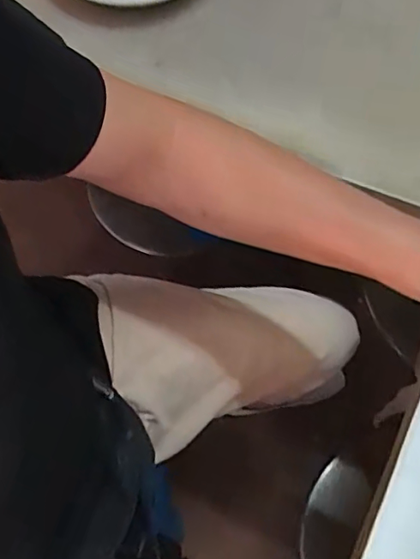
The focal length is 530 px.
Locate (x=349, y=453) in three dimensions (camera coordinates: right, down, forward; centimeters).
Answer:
(28.4, 35.5, 112.5)

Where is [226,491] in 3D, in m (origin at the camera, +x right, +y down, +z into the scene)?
(0.033, 0.436, 1.130)

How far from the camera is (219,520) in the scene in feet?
3.678

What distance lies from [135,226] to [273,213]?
34.36 inches

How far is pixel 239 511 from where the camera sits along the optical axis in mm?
1121

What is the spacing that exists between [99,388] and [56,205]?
0.831 meters

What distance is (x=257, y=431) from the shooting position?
45.09 inches

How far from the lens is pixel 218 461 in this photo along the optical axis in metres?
1.139

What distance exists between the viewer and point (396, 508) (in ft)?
1.370

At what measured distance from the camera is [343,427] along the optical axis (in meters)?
1.132

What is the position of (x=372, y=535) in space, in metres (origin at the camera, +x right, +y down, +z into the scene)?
(0.120, 0.189, 0.414)

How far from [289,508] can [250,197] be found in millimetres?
898

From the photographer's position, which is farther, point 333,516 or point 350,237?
point 333,516

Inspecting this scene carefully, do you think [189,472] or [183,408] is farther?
[189,472]

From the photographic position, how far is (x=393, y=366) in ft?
3.674

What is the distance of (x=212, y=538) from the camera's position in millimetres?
1118

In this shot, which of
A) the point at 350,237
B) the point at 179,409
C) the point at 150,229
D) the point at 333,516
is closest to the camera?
the point at 350,237

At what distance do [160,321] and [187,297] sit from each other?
0.169 feet

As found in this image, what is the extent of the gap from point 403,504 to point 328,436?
0.737 meters

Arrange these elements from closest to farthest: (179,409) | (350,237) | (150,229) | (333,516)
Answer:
1. (350,237)
2. (179,409)
3. (333,516)
4. (150,229)

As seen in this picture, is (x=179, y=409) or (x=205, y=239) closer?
(x=179, y=409)

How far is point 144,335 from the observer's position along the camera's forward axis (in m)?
0.575

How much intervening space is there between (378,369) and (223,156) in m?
0.857
